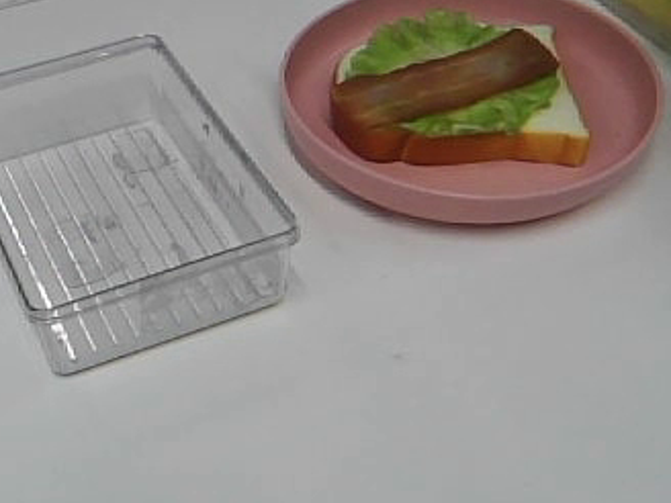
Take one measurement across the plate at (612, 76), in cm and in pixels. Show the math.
True size ≈ 20.4 cm
Edges: (283, 103), (661, 103)
Apparent size = 661 − 283 = 378 px
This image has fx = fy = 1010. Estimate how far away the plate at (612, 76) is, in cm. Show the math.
Distance from the camera = focal length × true size ÷ apparent size = 1010 × 20.4 ÷ 378 = 54.5 cm
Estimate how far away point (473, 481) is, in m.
0.428
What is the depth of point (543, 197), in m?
0.512
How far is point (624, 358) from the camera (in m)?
0.470
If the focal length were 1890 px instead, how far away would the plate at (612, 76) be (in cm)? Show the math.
Distance from the camera = focal length × true size ÷ apparent size = 1890 × 20.4 ÷ 378 = 102.0 cm
